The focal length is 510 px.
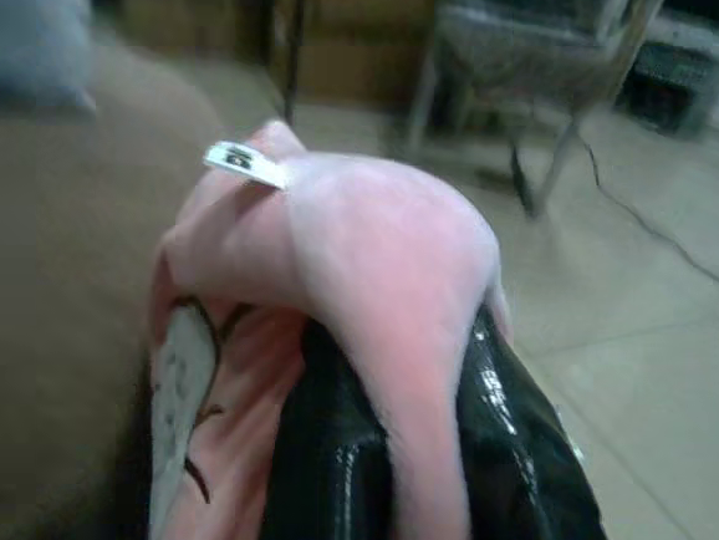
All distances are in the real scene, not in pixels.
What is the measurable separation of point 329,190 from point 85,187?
0.25 metres

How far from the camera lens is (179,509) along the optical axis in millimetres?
103

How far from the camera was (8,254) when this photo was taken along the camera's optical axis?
0.744ft

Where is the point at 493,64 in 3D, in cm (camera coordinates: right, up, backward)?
(30.4, 46.7, -114.6)

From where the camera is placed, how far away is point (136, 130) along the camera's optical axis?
1.135 feet

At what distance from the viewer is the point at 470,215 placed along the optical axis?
0.08 m

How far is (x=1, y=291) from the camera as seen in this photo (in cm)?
21.4

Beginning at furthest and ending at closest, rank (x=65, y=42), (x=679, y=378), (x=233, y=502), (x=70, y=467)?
1. (x=679, y=378)
2. (x=65, y=42)
3. (x=70, y=467)
4. (x=233, y=502)

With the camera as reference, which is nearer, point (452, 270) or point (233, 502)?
point (452, 270)

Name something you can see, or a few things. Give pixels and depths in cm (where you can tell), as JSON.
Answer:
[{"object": "white tag", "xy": [246, 163]}, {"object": "pink fabric", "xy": [380, 266], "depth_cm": 6.8}]

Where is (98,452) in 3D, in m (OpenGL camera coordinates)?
(-0.104, -0.073, -0.202)

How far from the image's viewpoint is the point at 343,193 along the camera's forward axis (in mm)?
78

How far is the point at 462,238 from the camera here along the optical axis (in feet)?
0.25

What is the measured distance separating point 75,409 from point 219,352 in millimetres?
128

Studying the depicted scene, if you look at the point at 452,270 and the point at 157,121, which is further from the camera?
the point at 157,121

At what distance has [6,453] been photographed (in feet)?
0.60
